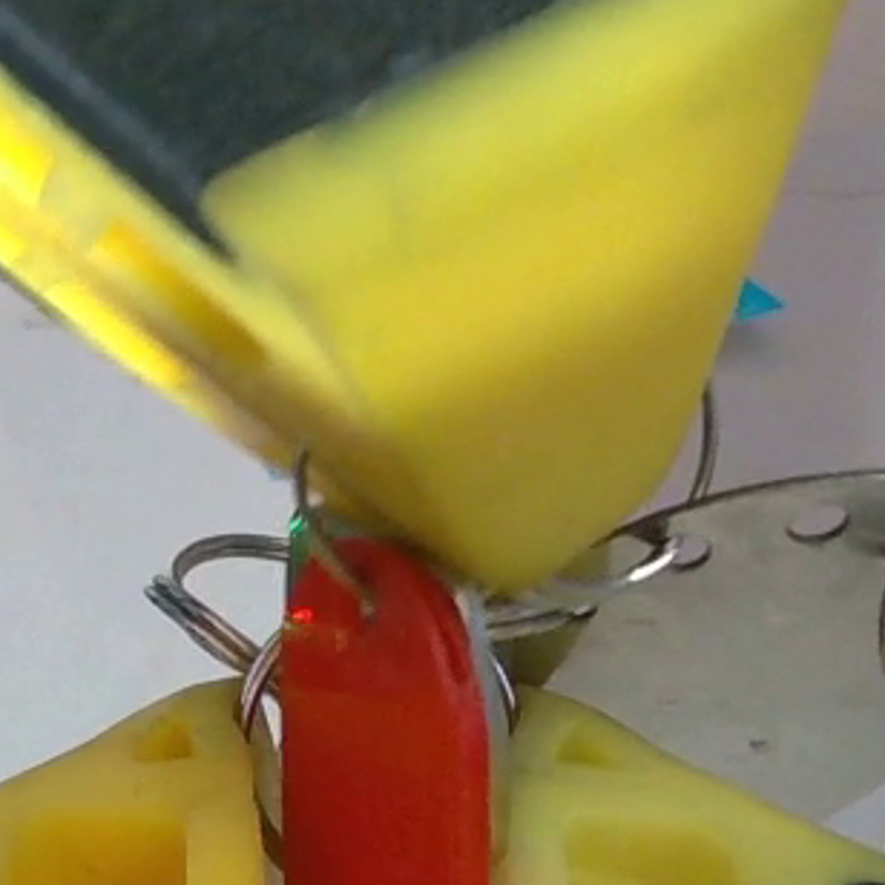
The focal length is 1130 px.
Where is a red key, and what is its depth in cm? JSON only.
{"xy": [386, 843], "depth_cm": 6.5}
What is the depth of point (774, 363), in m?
0.37
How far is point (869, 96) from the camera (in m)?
0.52
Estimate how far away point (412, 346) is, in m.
0.05
